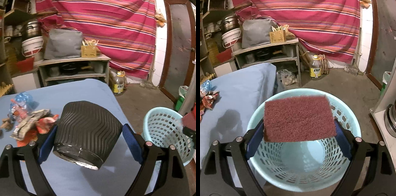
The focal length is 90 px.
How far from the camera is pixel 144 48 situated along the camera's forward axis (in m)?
1.242

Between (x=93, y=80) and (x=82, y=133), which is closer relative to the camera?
(x=82, y=133)

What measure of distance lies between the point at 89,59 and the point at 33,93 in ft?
2.072

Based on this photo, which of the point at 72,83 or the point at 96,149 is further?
the point at 72,83

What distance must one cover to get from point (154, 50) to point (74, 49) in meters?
1.432

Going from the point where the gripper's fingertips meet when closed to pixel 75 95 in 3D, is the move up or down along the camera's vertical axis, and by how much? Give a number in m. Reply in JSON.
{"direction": "up", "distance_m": 0.049}

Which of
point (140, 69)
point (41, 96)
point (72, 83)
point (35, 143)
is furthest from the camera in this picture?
point (140, 69)

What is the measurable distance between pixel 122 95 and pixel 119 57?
58.4cm

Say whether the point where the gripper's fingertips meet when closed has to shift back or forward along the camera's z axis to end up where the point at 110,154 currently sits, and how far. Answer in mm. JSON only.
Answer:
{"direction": "forward", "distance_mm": 68}

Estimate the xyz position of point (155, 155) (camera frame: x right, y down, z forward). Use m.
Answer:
(0.049, 0.047, 0.054)

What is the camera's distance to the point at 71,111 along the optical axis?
105 millimetres

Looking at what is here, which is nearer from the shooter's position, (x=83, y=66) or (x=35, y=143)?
(x=35, y=143)

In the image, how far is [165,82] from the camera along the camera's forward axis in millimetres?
1376

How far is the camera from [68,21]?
0.886 meters

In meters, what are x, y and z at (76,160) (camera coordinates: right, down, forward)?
(-0.021, 0.067, 0.080)

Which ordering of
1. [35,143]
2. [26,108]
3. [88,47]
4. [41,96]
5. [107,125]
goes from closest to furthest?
1. [35,143]
2. [107,125]
3. [26,108]
4. [41,96]
5. [88,47]

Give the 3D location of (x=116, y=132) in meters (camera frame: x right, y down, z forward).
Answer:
(0.022, 0.040, 0.101)

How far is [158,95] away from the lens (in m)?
1.393

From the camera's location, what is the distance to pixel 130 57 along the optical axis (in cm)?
131.5

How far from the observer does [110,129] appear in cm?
9.7

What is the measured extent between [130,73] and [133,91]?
0.305 metres

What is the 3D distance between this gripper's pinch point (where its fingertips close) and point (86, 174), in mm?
136

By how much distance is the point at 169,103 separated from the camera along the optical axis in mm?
1219

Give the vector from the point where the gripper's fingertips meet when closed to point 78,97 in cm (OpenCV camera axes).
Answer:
(-7.3, -4.0, 26.4)

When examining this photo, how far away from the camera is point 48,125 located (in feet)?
0.728

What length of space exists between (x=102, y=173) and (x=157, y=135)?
1.144 feet

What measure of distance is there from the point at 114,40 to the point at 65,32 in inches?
27.48
